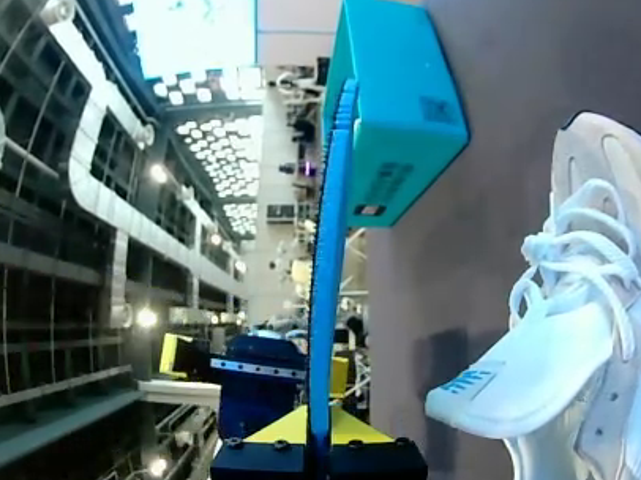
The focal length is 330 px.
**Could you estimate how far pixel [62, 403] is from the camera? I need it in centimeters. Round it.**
Roughly 412 cm.

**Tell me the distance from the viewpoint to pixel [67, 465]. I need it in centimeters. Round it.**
Looks like 358 cm.

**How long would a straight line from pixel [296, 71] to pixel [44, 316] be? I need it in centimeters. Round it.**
I get 710 cm.

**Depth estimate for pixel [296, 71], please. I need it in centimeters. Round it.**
About 696 cm from the camera.

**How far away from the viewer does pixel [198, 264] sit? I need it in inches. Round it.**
It's about 317 in away.

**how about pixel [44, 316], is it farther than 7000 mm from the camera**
no

